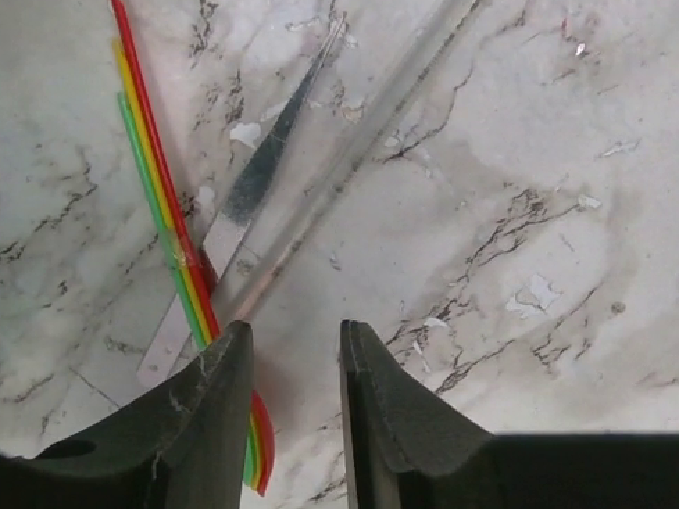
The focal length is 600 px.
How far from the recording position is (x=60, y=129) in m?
0.157

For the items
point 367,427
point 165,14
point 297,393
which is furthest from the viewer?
point 297,393

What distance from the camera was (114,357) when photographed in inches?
7.21

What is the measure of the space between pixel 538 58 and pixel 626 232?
5.6 centimetres

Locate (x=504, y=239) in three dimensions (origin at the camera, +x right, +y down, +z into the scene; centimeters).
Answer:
(4.6, -0.4, 17.0)

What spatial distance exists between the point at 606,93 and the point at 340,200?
74 millimetres

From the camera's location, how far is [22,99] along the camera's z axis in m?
0.154

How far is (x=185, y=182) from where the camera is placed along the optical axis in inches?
6.40

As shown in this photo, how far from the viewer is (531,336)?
0.182m

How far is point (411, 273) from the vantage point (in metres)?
0.174

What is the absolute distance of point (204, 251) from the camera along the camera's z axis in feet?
0.555

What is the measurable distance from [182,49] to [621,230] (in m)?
0.128

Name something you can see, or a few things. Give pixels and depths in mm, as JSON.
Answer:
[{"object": "coloured sticks", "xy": [158, 182], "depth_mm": 156}]

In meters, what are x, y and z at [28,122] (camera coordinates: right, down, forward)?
(-0.082, -0.035, 0.156)

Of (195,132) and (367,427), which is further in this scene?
(195,132)

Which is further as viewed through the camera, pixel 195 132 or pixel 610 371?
pixel 610 371

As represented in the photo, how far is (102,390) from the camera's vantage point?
187 millimetres

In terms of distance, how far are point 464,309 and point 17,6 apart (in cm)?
14.3
